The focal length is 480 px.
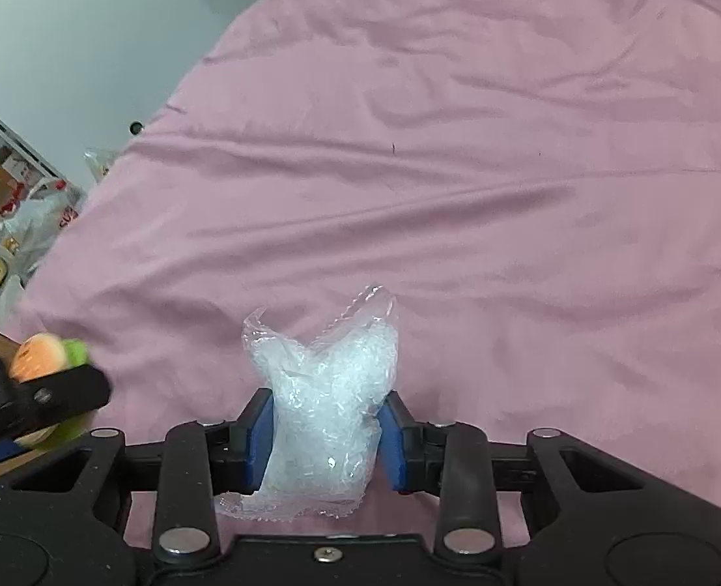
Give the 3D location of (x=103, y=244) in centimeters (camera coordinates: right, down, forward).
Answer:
(-23.6, -4.5, 40.2)

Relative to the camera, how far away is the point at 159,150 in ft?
1.424

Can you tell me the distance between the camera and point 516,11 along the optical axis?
315 mm

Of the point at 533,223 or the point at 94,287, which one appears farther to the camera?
the point at 94,287

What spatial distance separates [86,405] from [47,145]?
1328 millimetres

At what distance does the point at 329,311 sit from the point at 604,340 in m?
0.138

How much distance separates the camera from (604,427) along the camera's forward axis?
169 millimetres

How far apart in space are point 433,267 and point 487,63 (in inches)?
6.50

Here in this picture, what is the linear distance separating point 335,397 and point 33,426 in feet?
0.295

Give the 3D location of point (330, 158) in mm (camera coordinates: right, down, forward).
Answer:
(-19, -90, 316)

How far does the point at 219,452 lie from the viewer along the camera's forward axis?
9.5cm

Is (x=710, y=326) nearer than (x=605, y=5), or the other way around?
(x=710, y=326)

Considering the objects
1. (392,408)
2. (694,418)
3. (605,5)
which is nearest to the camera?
(392,408)

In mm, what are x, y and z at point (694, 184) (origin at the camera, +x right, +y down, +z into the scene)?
(167, -53, 196)

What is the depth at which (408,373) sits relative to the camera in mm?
217

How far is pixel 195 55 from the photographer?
4.396ft

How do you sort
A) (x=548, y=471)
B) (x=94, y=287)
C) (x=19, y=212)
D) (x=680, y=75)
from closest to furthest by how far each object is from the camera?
(x=548, y=471), (x=680, y=75), (x=94, y=287), (x=19, y=212)

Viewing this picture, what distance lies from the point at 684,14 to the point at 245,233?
13.42 inches

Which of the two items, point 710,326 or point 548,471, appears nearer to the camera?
point 548,471

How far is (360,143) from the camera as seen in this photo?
31.4 cm

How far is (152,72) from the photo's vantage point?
1.257 m

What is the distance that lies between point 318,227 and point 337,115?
0.104 m

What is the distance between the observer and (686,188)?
0.197 m
